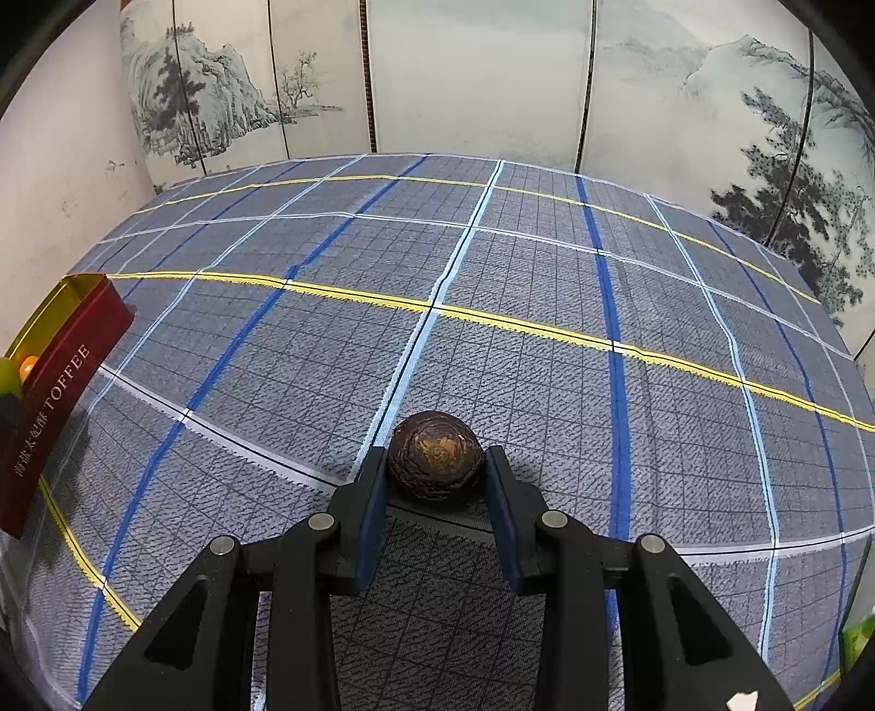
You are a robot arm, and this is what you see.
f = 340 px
Side to side, the width of the dark brown wrinkled fruit is about 32 mm.
Weighing the desk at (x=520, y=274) against the dark brown wrinkled fruit for camera distance, the nearer is the dark brown wrinkled fruit.
